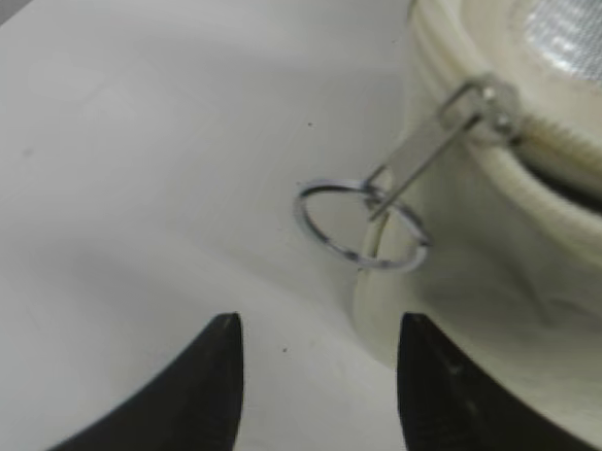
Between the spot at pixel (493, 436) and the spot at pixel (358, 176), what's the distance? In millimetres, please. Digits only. 176
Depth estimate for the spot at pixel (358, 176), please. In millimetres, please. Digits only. 239
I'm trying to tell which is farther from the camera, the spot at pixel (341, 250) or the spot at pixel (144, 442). spot at pixel (341, 250)
